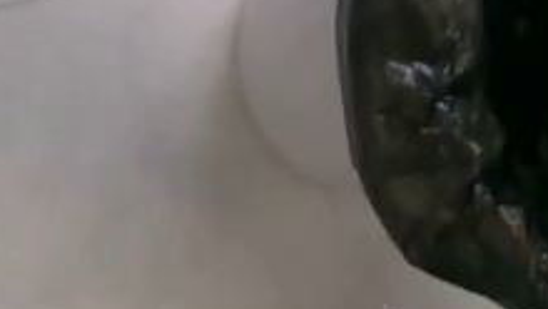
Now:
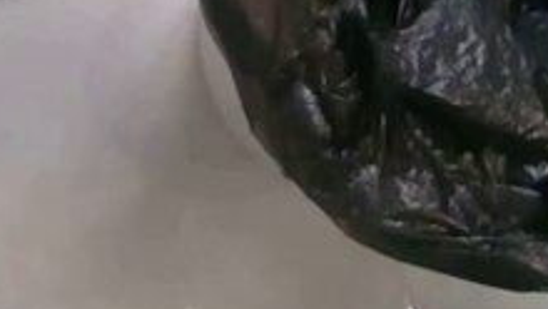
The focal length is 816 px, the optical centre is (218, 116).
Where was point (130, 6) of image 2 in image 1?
[135, 16]
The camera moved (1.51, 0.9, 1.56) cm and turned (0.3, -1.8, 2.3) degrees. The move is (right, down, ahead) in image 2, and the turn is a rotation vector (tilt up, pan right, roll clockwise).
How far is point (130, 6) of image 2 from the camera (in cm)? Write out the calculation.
In image 1: (135, 16)
Lens distortion: small
With the camera's turn undone = (135, 16) rotated by (-0.3, 1.8, -2.3) degrees = (157, 23)
Parallax in x = 157 - 130 = 27 px
Pixels from centre = 157 - 218 = -61 px
Depth = (focal length × move right - pixels from centre × move ahead) / parallax = (816 × 1.51 - (-61) × 1.56) / 27 = (1232.16 - (-95.16)) / 27 = 1327.32 / 27 = 49.2 cm
